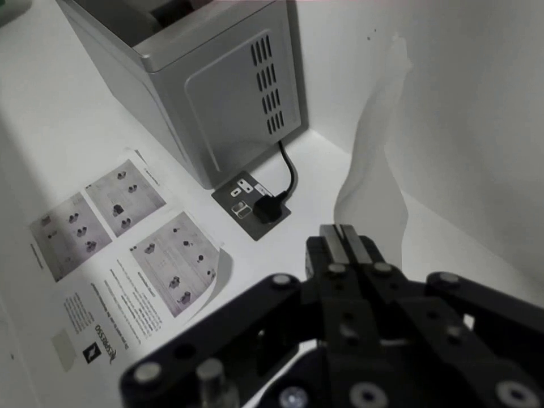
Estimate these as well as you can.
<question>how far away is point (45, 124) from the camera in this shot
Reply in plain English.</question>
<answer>The depth is 977 mm.</answer>
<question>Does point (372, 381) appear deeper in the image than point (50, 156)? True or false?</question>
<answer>False.</answer>
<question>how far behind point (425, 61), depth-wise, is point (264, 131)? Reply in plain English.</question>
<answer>About 248 mm.</answer>
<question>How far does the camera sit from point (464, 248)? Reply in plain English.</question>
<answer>I'd estimate 617 mm.</answer>
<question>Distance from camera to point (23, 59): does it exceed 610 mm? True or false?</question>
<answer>True.</answer>
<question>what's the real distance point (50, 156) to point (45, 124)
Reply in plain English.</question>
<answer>Roughly 126 mm in a straight line.</answer>
